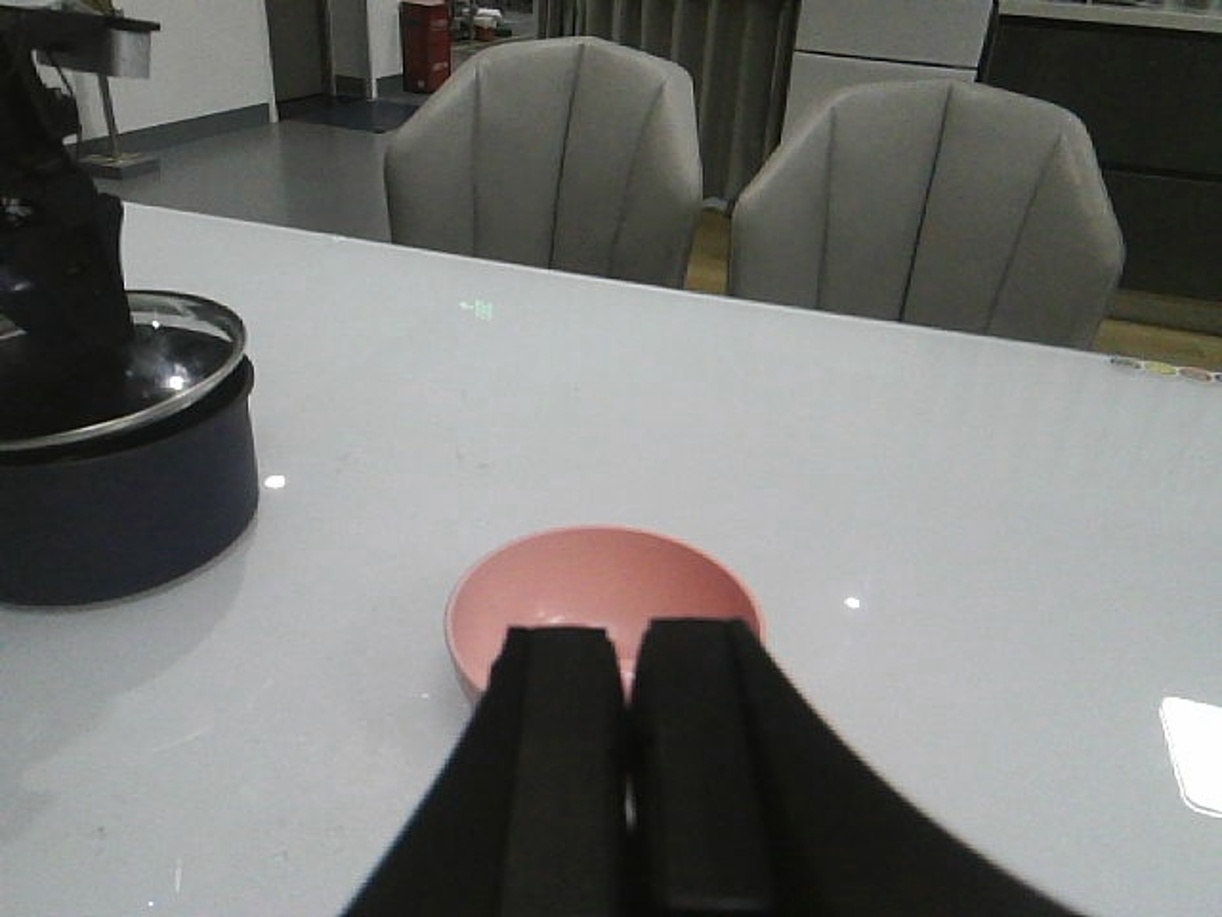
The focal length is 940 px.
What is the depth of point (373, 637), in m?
0.47
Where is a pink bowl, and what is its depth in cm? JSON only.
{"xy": [604, 577], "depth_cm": 46.2}
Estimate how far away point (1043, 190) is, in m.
1.18
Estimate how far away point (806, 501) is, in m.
0.60
